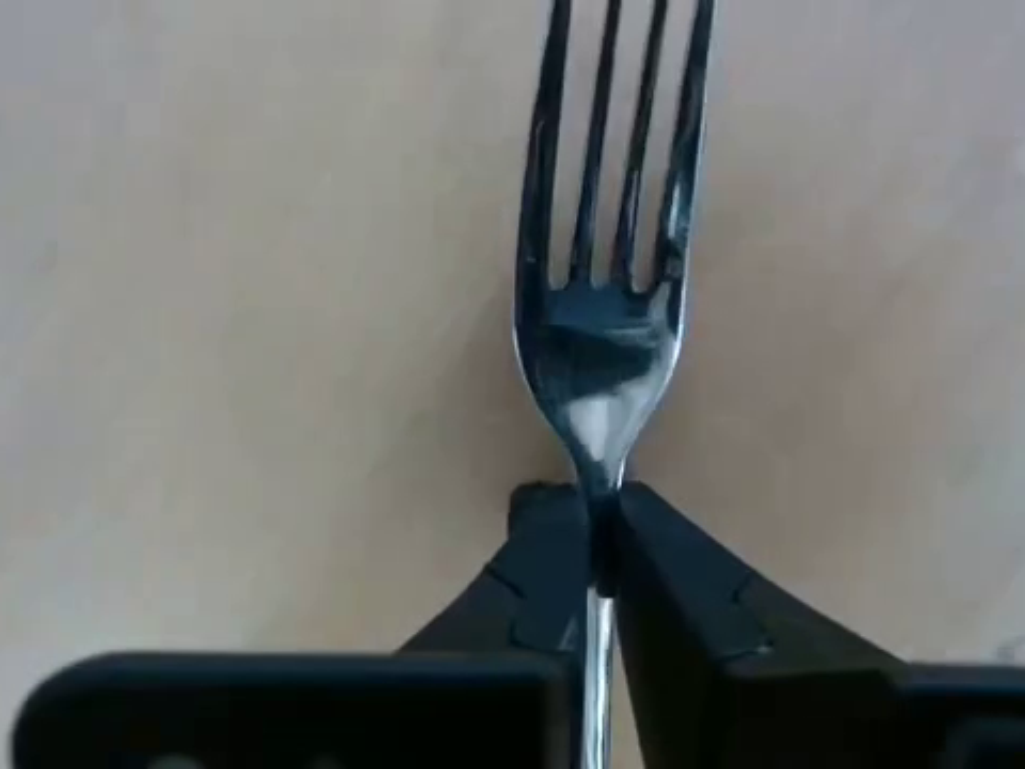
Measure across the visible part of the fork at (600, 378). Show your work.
Physical span: about 2.0 cm
Edge pixels: (522, 370), (664, 386)
Span in pixels = sqrt((664 - 522)^2 + (386 - 370)^2) = 143 px
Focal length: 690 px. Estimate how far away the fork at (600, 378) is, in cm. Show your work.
Distance = focal length * physical span / span in pixels = 690 * 2.0 / 143 = 9.7 cm
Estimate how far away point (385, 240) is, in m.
0.101
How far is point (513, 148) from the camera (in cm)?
9.8
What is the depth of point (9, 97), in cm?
9.5
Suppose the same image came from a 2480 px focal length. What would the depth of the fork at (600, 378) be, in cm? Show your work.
Distance = focal length * physical span / span in pixels = 2480 * 2.0 / 143 = 34.7 cm
